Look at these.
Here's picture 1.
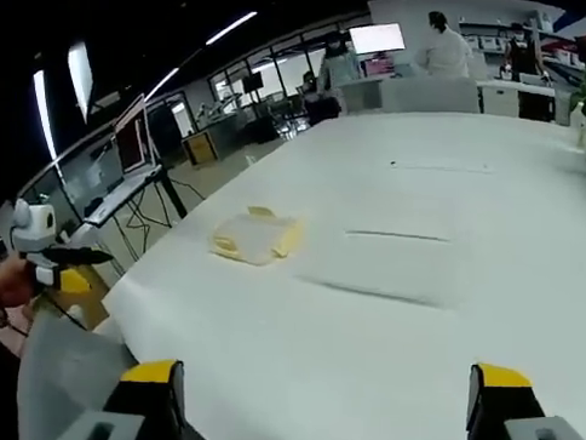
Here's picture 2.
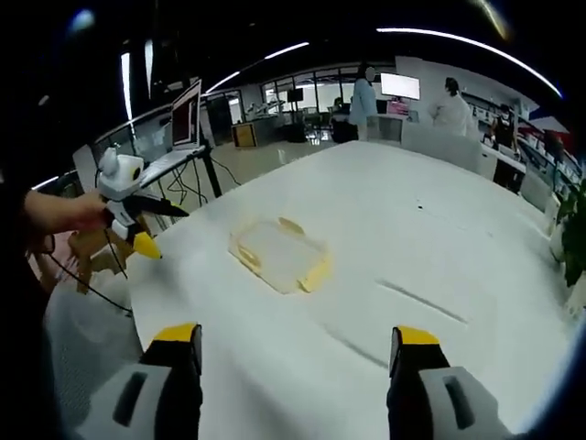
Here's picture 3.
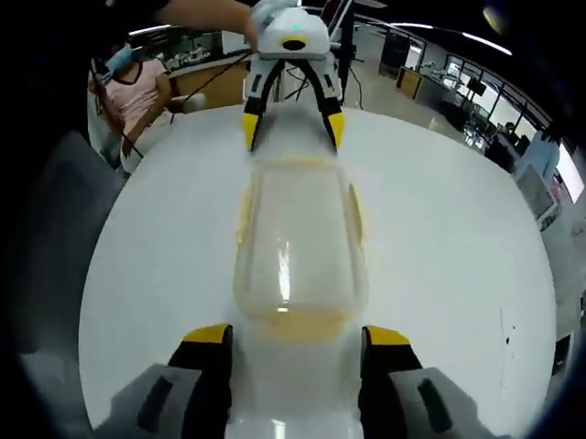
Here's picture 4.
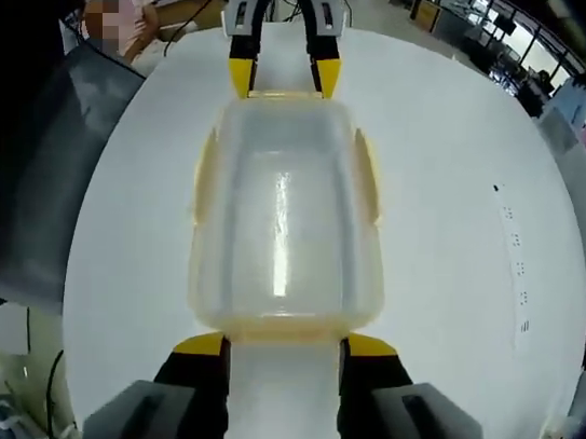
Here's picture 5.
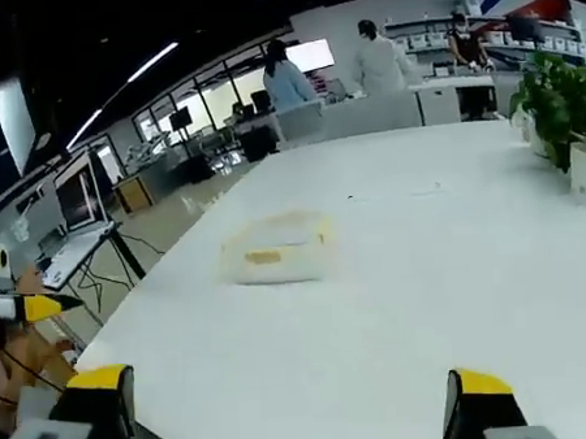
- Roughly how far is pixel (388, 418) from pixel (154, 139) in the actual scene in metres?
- 5.925 metres.
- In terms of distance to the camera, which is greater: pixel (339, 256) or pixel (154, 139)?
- Pixel (154, 139).
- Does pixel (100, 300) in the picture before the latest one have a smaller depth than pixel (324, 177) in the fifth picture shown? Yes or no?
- Yes.
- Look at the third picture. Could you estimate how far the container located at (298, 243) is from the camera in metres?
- 0.176 metres.
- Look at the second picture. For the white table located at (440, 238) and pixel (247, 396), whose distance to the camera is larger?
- The white table located at (440, 238).
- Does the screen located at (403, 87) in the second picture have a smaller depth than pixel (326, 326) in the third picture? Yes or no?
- No.
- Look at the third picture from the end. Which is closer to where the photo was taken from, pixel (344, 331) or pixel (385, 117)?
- Pixel (344, 331).
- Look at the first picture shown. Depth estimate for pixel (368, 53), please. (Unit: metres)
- 2.390 metres.
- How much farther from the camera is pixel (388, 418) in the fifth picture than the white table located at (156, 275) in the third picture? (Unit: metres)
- 0.052 metres.
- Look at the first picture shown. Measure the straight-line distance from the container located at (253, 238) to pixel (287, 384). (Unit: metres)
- 0.267 metres.
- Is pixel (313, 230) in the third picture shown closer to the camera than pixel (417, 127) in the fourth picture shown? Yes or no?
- Yes.
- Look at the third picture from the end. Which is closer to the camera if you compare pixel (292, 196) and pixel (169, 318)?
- Pixel (169, 318).
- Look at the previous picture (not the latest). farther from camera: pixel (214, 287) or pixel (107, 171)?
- Pixel (107, 171).
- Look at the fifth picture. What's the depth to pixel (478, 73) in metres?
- 2.832 metres.
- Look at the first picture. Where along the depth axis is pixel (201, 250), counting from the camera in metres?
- 0.482 metres.
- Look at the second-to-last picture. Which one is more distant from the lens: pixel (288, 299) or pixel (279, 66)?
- Pixel (279, 66).
